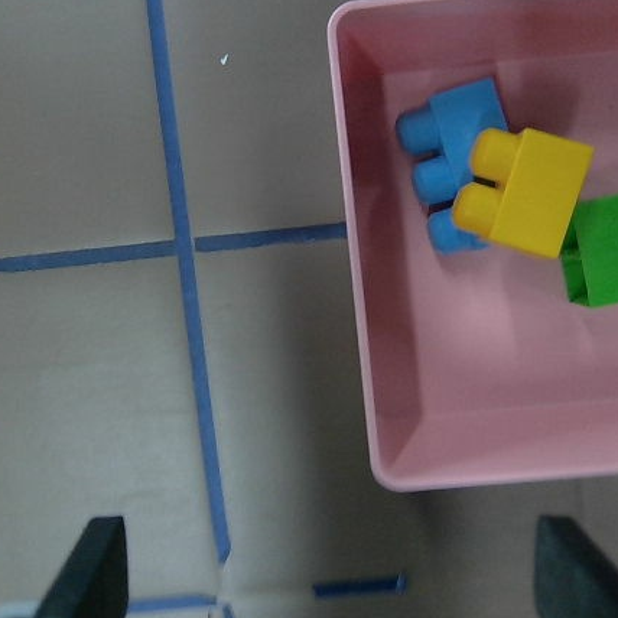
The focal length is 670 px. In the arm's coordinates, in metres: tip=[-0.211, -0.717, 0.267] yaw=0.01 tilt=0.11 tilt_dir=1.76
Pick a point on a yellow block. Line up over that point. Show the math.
Yellow block: at (537, 168)
Going straight down, the gripper lands at: (315, 371)
Offset right in the picture ≈ 0.118 m
Offset up in the picture ≈ 0.115 m
Picture right, in the arm's axes = (cos(yaw), sin(yaw)) = (cos(0.01), sin(0.01)) = (1.000, 0.010)
Picture up, in the arm's axes = (-sin(yaw), cos(yaw)) = (-0.010, 1.000)
Move = offset right * picture right + offset up * picture up = 0.118 * (1.000, 0.010) + 0.115 * (-0.010, 1.000) = (0.117, 0.116) m
Goal = tip + move = (-0.211, -0.717) + (0.117, 0.116) = (-0.094, -0.601) m
Distance to move = sqrt(0.117^2 + 0.116^2) = 0.165 m
Lined up before the move (within 0.02 m)? 0.165 >= 0.02, so no
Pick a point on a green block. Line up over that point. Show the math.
Green block: at (612, 267)
Going straight down, the gripper lands at: (315, 371)
Offset right in the picture ≈ 0.171 m
Offset up in the picture ≈ 0.062 m
Picture right, in the arm's axes = (cos(yaw), sin(yaw)) = (cos(0.01), sin(0.01)) = (1.000, 0.010)
Picture up, in the arm's axes = (-sin(yaw), cos(yaw)) = (-0.010, 1.000)
Move = offset right * picture right + offset up * picture up = 0.171 * (1.000, 0.010) + 0.062 * (-0.010, 1.000) = (0.170, 0.064) m
Goal = tip + move = (-0.211, -0.717) + (0.170, 0.064) = (-0.041, -0.653) m
Distance to move = sqrt(0.170^2 + 0.064^2) = 0.182 m
Lined up before the move (within 0.02 m)? 0.182 >= 0.02, so no
